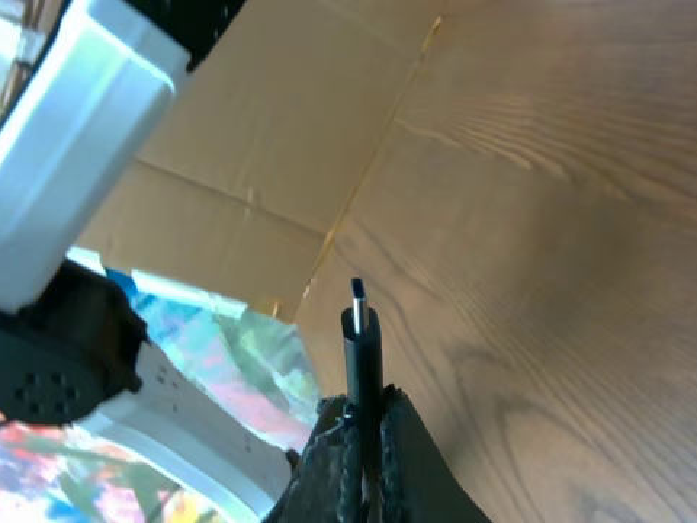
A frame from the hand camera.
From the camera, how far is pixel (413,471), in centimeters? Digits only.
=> 6.5
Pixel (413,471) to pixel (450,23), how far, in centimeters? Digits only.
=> 89.2
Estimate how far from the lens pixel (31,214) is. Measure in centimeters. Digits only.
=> 23.2
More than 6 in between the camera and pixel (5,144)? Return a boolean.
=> True
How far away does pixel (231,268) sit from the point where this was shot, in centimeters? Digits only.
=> 96.3
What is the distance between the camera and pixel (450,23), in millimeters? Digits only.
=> 818
